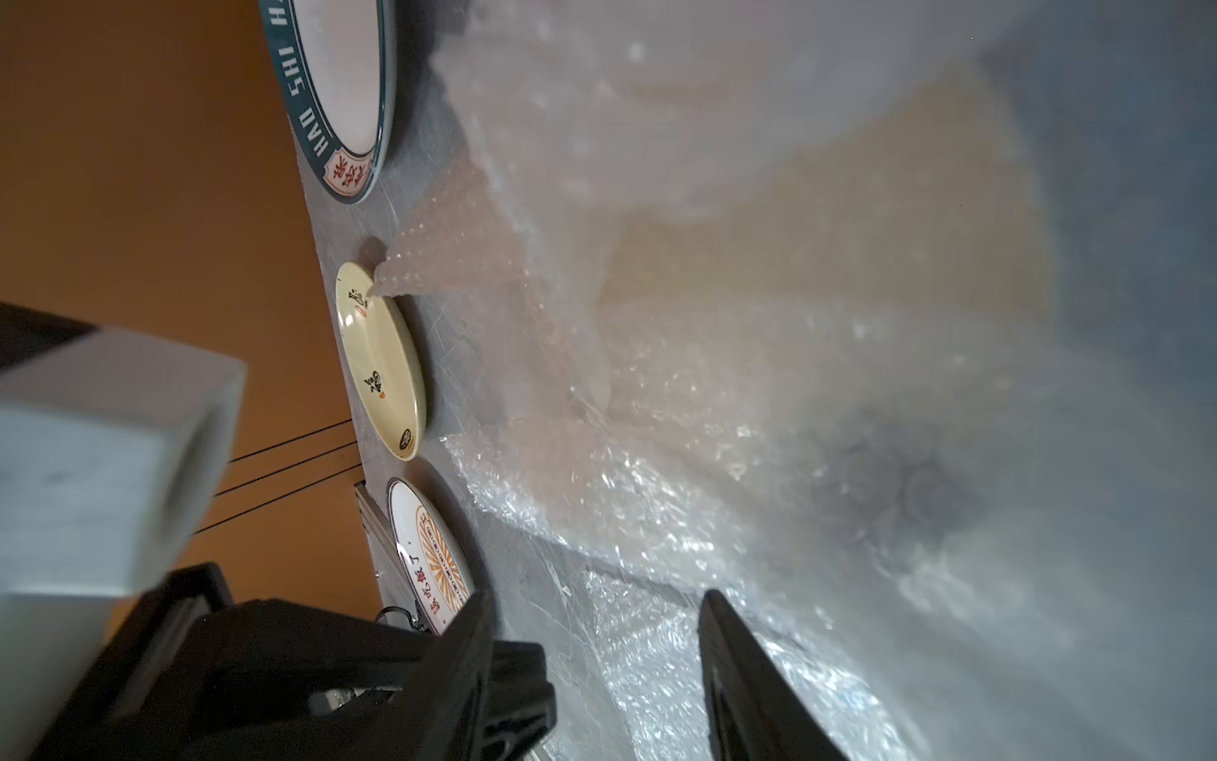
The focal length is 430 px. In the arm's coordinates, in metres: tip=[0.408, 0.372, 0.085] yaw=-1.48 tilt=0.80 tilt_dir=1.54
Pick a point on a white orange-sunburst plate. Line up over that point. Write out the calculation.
White orange-sunburst plate: pixel (433, 559)
Where the gripper would land: (749, 483)
Offset right in the picture ≈ -0.302 m
Offset up in the picture ≈ -0.235 m
Picture right, in the arm's axes = (cos(yaw), sin(yaw)) = (cos(-1.48), sin(-1.48)) = (0.091, -0.996)
Picture up, in the arm's axes = (-sin(yaw), cos(yaw)) = (0.996, 0.091)
Move = offset right * picture right + offset up * picture up = -0.302 * (0.091, -0.996) + (-0.235) * (0.996, 0.091) = (-0.262, 0.279) m
Goal = tip + move = (0.408, 0.372) + (-0.262, 0.279) = (0.146, 0.651) m
Length of the move = sqrt((-0.262)^2 + 0.279^2) = 0.383 m
Lined up already (within 0.02 m)? 0.383 >= 0.02, so no
